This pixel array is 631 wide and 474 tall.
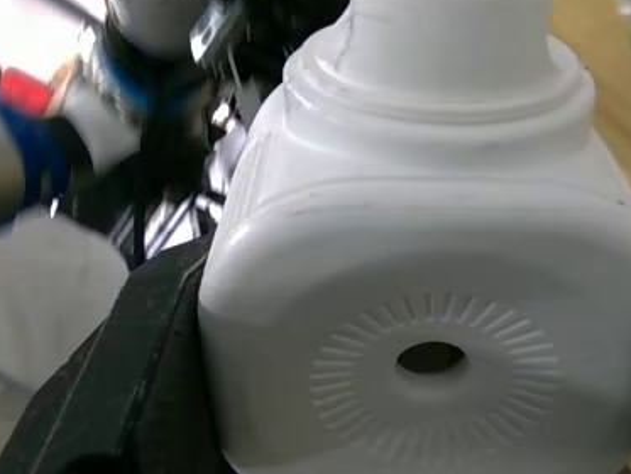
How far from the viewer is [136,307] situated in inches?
3.08

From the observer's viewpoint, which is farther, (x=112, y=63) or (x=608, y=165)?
(x=112, y=63)

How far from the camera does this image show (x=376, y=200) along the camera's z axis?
0.067 metres

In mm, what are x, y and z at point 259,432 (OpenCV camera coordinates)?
(-7, 24, 87)

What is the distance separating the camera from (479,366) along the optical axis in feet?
0.263

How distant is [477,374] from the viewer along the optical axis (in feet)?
0.266

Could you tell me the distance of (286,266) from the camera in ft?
0.232

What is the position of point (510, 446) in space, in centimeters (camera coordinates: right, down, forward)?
(2.6, 2.7, 8.8)

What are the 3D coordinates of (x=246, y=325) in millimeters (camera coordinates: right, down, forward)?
(-8, 10, 76)

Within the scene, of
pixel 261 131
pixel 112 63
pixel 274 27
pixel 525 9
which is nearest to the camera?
pixel 525 9

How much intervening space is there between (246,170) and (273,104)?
0.012 m

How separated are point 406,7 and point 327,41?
0.054 feet

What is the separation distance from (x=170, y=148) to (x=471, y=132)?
0.318 metres

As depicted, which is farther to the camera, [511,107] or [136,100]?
[136,100]

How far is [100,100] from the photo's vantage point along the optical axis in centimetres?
34.7

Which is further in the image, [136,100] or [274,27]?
[136,100]

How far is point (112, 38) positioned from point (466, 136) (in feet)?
0.952

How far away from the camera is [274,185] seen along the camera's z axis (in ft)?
0.241

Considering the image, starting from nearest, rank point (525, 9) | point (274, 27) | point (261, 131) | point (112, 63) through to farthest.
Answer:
point (525, 9) < point (261, 131) < point (274, 27) < point (112, 63)

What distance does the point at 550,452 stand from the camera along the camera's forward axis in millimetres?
88

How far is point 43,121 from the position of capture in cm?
34.9

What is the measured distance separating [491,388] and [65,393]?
48 mm

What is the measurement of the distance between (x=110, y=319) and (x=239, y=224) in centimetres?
1.8
